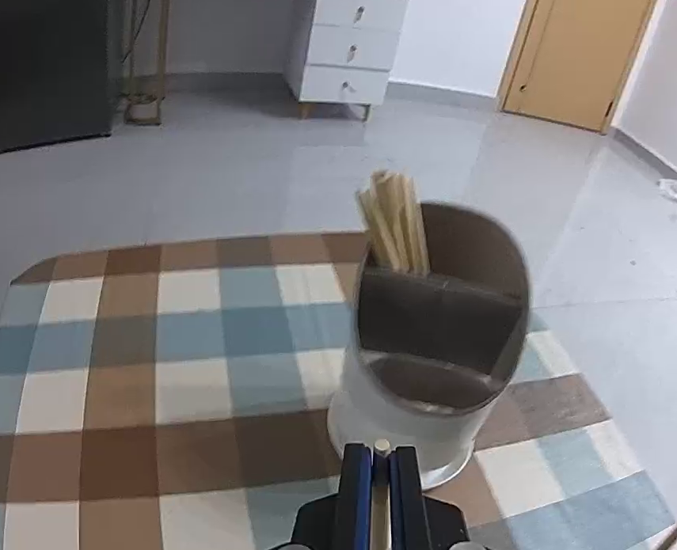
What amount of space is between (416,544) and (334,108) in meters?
2.105

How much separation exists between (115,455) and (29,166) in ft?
4.688

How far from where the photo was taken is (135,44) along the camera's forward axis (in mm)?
1767

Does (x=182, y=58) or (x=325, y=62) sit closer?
(x=325, y=62)

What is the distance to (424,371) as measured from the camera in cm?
29.1

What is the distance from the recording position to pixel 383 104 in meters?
2.171

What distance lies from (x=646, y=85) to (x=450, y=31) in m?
1.383

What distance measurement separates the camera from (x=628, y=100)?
2.636 metres

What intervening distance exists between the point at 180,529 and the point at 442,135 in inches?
76.71

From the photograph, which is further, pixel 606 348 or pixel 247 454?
pixel 606 348

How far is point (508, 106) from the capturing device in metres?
2.536

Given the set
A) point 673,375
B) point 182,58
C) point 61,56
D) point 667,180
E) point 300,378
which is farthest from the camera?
point 667,180

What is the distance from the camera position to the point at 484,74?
7.808ft

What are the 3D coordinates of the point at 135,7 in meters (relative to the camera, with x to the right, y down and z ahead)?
(-0.824, -1.099, 1.635)

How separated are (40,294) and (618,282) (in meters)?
1.444

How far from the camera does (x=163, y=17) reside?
63.20 inches

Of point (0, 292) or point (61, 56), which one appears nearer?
point (0, 292)

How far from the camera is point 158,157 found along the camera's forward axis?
1465 mm

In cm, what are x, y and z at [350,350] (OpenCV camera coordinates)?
(0.7, 4.6, 29.6)

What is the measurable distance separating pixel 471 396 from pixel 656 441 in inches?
34.01

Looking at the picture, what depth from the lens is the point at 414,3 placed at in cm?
204.0

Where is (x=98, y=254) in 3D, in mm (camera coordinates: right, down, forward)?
(-270, -30, 505)

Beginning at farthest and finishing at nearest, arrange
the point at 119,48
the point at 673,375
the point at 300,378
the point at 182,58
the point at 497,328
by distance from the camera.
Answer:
the point at 182,58 → the point at 119,48 → the point at 673,375 → the point at 300,378 → the point at 497,328
